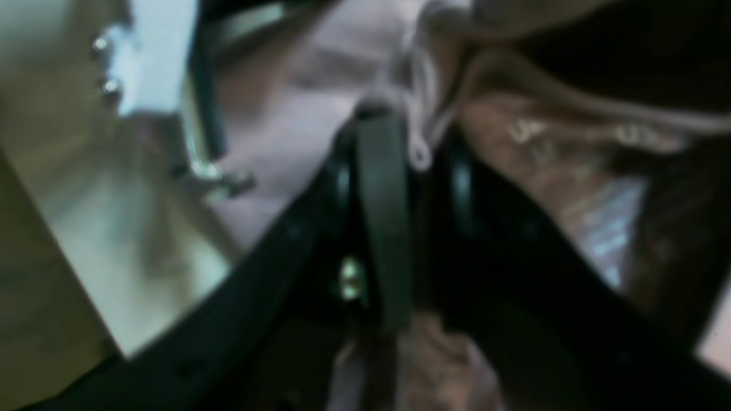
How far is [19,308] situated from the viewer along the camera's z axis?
3.232 feet

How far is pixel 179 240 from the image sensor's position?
0.651ft

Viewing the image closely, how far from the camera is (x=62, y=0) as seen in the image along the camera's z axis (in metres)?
0.194

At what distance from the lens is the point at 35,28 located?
196mm

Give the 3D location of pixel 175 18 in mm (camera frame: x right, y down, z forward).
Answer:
(-32, -32, 89)

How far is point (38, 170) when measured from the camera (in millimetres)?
200

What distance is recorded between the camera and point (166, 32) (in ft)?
0.295

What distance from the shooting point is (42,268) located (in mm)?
974

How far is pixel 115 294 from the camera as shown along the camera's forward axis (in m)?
0.201

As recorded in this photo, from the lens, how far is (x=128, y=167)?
0.198 m
